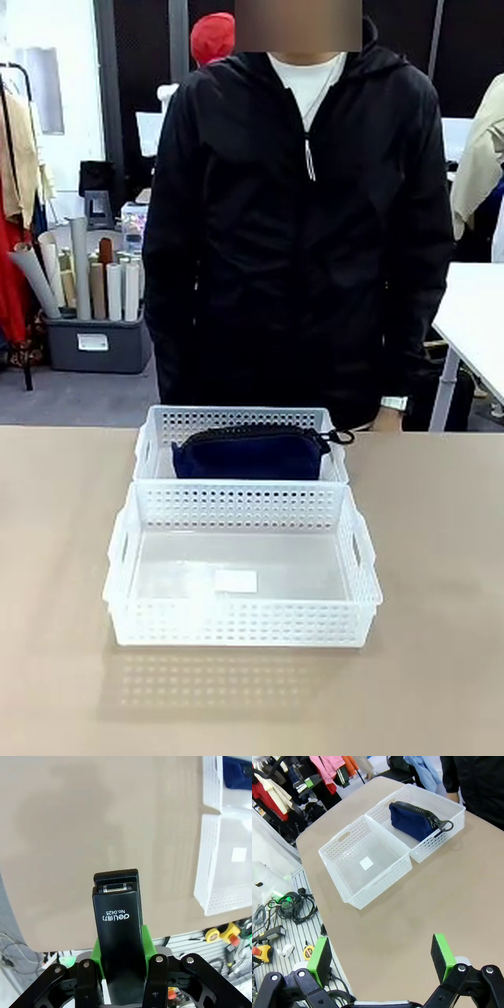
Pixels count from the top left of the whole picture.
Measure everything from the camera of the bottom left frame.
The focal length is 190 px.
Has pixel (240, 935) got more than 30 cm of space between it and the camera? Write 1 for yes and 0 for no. 1
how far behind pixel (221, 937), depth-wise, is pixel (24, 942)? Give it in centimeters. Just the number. 71.5
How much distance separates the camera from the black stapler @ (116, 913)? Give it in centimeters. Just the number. 10.8
